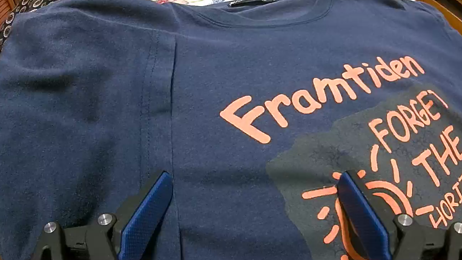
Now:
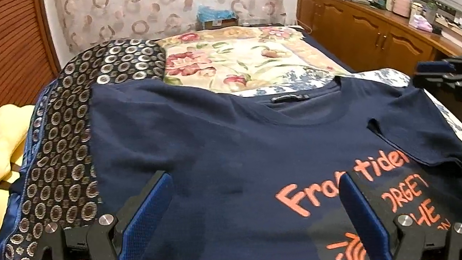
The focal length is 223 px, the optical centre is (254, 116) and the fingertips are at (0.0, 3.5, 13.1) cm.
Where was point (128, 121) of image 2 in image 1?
[29, 37]
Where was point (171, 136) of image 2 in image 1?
[79, 46]
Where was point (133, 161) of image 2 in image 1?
[25, 78]
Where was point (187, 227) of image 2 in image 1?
[85, 163]
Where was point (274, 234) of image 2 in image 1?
[216, 173]
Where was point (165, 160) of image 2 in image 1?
[62, 72]
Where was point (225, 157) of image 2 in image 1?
[152, 66]
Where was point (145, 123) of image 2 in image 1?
[46, 34]
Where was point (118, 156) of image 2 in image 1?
[9, 76]
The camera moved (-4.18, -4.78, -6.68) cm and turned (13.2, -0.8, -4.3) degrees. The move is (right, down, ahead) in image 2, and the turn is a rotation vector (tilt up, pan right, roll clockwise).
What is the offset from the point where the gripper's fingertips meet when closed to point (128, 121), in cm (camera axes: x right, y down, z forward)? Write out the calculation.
In image 1: (29, 37)
Lens distortion: too large to triangulate
Estimated depth ~ 16.5 cm
Right of the camera ~ -10.6 cm
Down from the camera ~ 0.4 cm
Offset = (right, down, depth) - fingertips = (-10.6, 0.4, 16.5) - (0.0, 3.5, 13.1) = (-10.6, -3.1, 3.4) cm
Would the fingertips close on that exact spot? no
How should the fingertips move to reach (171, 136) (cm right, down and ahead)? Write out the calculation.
In image 1: (79, 46)
Lens distortion: too large to triangulate
Estimated depth ~ 18.9 cm
Right of the camera ~ -7.4 cm
Down from the camera ~ 1.7 cm
Offset = (right, down, depth) - fingertips = (-7.4, 1.7, 18.9) - (0.0, 3.5, 13.1) = (-7.4, -1.8, 5.8) cm
Would the fingertips close on that exact spot? no
